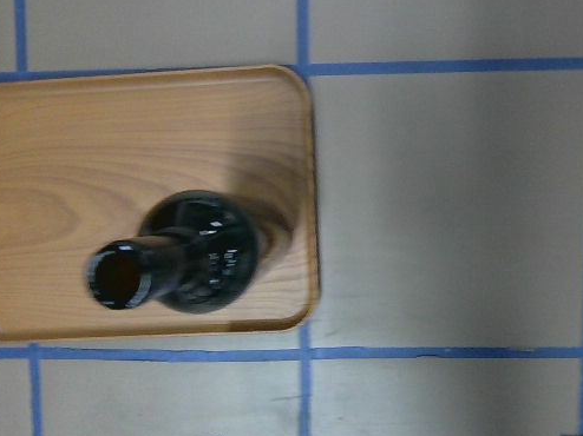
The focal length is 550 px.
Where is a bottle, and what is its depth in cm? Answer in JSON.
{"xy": [192, 258], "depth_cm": 27.6}
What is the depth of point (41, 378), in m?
0.490
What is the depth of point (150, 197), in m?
0.470
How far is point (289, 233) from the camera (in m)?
0.466
